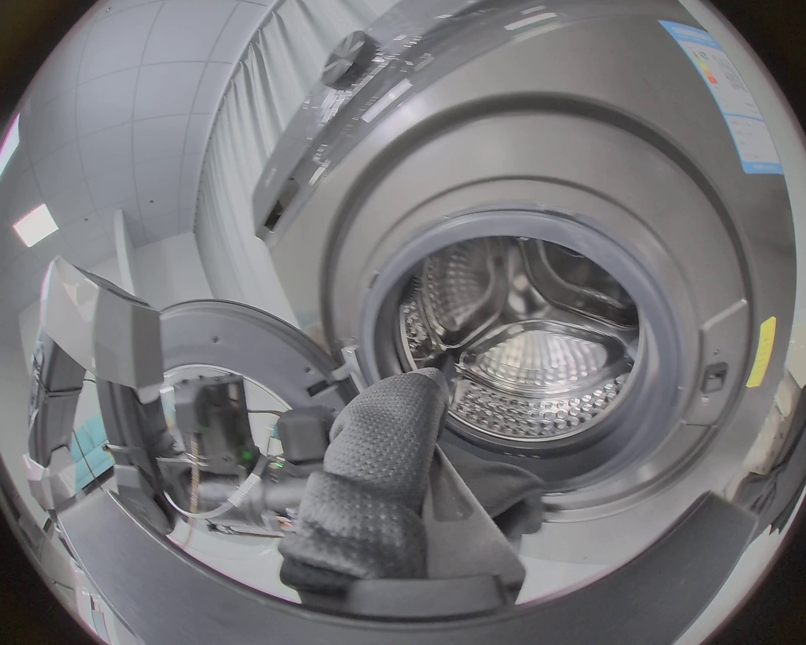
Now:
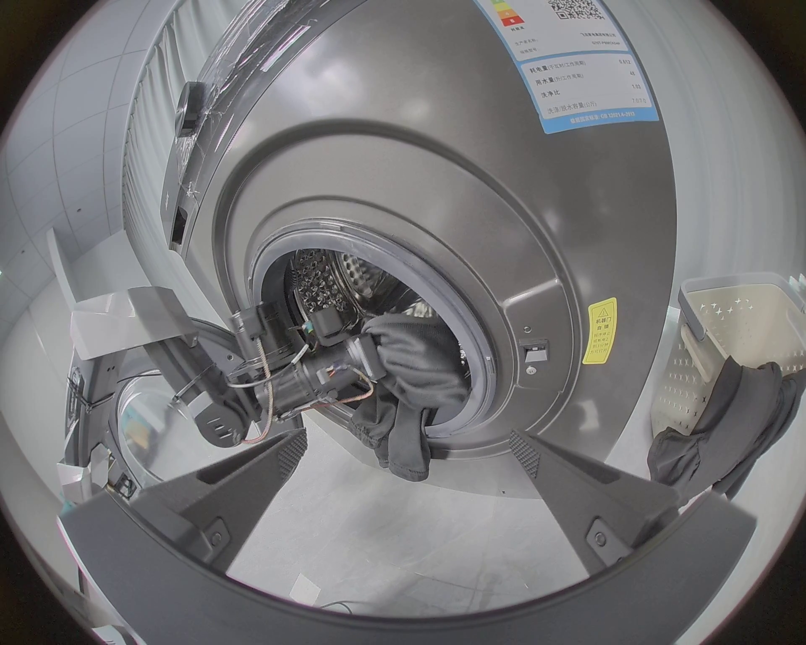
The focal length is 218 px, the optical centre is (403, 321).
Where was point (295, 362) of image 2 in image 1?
moved
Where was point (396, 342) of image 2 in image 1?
moved
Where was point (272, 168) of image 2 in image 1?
[476, 133]
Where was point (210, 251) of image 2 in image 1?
[319, 236]
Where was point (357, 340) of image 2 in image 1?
moved
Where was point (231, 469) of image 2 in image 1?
on the gripper
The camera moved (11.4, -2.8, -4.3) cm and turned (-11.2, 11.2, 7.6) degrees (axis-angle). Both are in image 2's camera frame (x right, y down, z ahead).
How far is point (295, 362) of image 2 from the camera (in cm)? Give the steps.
In image 1: it moved, so can't triangulate
Depth ~ 22.4 cm
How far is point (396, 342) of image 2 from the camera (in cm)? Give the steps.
In image 1: it moved, so can't triangulate
Depth ~ 23.2 cm
